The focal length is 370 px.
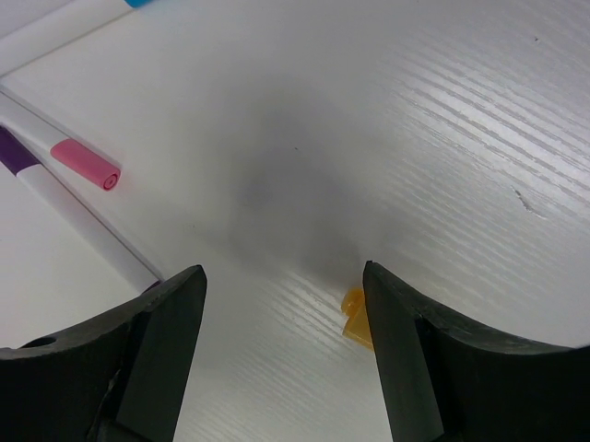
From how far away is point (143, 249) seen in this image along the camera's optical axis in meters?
0.184

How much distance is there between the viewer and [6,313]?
0.216 m

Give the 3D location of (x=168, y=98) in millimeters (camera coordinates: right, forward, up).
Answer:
(-58, 164, 56)

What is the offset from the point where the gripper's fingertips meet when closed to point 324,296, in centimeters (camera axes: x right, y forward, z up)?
(1.8, 2.0, -1.5)

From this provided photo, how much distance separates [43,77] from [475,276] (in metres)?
0.220

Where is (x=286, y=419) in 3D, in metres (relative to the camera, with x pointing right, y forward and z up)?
(-0.006, 0.189, -0.102)

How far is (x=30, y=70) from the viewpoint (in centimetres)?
17.6

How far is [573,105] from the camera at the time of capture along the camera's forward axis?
0.429 ft

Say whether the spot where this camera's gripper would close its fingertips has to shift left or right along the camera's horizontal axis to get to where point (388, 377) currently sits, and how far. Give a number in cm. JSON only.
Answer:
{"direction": "right", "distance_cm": 3.3}

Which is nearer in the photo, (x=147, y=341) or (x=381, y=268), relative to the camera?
(x=147, y=341)

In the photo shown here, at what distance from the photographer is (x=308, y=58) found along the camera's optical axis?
0.147 meters

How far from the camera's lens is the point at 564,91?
130 millimetres

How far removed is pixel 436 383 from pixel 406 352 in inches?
0.78

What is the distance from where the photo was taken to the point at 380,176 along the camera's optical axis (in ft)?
0.496

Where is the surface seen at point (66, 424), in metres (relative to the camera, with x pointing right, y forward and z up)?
(-0.040, 0.063, -0.035)

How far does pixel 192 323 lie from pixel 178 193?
6.9 cm

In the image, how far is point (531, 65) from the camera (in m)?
0.131

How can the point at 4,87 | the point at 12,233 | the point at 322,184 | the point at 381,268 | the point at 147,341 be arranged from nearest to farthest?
the point at 147,341
the point at 381,268
the point at 322,184
the point at 4,87
the point at 12,233

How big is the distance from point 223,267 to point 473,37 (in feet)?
0.466

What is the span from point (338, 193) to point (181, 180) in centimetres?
7.4

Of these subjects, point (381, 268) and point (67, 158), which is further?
point (67, 158)

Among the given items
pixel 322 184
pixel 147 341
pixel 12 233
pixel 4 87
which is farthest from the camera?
pixel 12 233

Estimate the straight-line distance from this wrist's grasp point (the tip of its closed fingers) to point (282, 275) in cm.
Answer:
2.2

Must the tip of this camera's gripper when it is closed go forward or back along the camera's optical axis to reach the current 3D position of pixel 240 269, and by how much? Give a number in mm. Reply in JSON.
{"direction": "forward", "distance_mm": 26}

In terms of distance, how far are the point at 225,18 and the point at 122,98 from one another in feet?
0.200

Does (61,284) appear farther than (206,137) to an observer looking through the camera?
Yes

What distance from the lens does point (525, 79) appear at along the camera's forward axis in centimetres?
13.2
